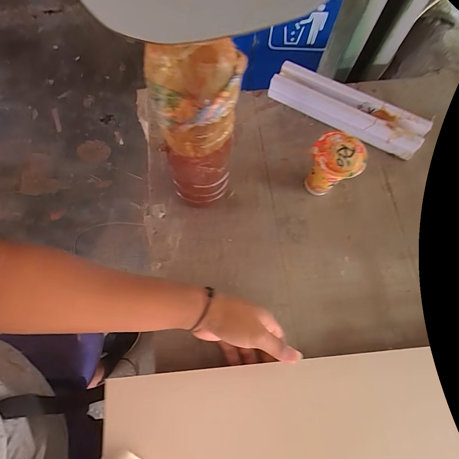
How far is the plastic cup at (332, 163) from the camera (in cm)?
43.8
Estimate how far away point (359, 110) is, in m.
0.495
